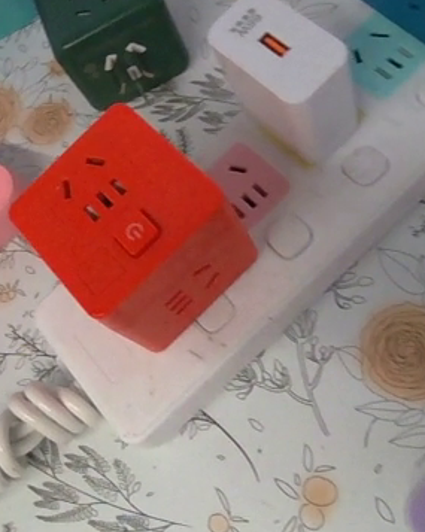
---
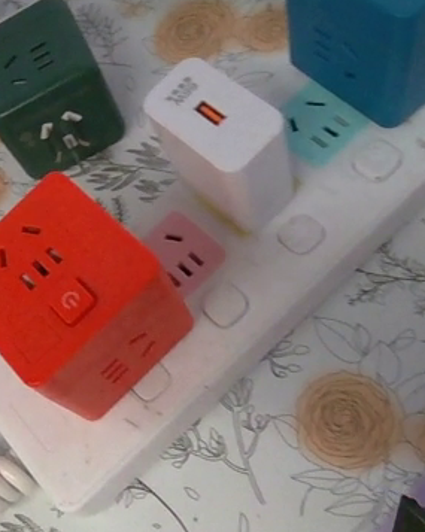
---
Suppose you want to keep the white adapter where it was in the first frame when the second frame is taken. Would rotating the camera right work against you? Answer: yes
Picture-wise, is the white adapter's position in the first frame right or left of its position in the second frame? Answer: right
